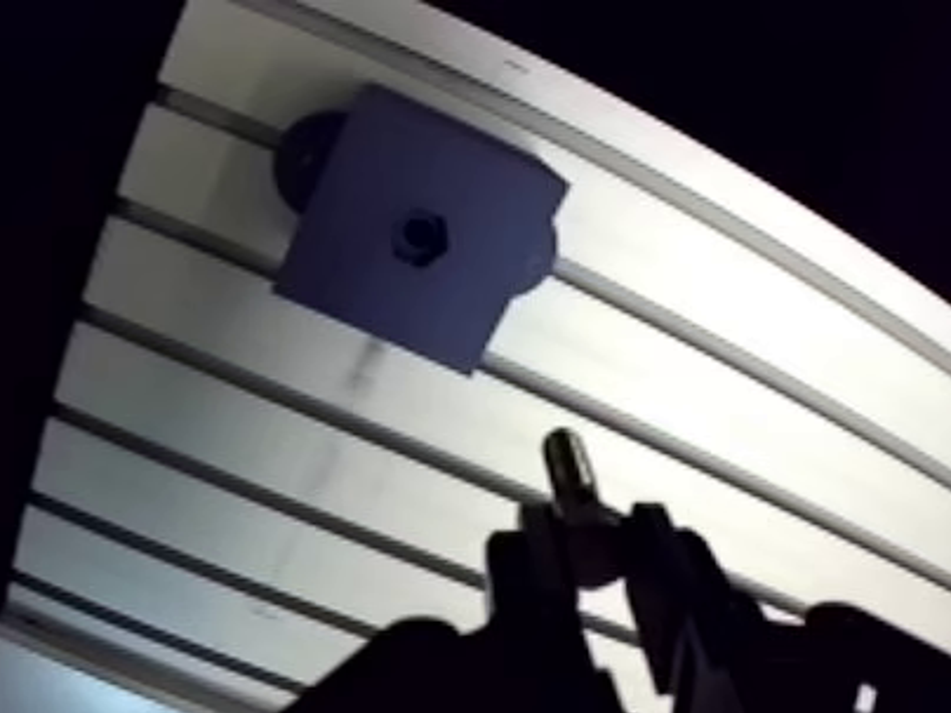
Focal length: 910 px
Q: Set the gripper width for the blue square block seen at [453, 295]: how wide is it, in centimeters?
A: Probably around 7.7 cm.
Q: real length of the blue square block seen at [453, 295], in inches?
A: My estimate is 4.5 in.
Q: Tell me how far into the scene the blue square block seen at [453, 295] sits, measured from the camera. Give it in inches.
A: 11.7 in or so.
